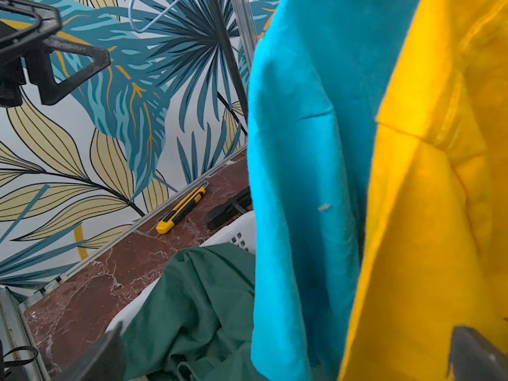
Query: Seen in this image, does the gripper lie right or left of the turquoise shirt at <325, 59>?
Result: left
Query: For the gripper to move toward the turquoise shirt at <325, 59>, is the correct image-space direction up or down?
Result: up
